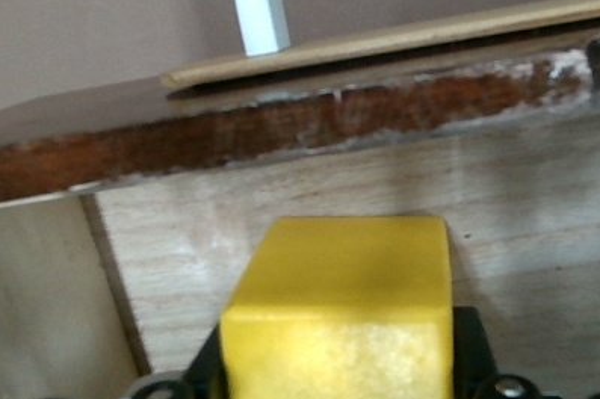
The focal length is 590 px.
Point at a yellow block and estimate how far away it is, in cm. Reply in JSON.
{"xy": [336, 322], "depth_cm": 12.2}
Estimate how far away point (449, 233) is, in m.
0.16
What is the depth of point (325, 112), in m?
0.09
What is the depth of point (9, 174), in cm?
9.3
